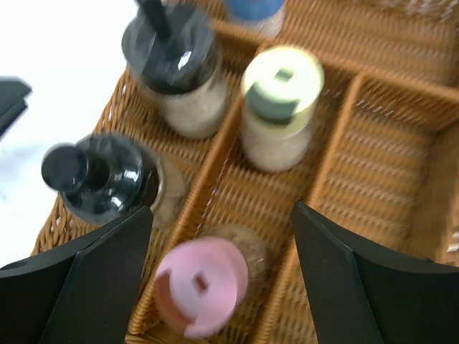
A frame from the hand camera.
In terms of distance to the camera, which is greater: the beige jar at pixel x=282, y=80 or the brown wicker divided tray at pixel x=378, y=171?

the brown wicker divided tray

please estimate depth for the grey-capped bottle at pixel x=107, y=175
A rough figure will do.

16 cm

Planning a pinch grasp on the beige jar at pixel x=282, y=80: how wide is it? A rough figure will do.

4 cm

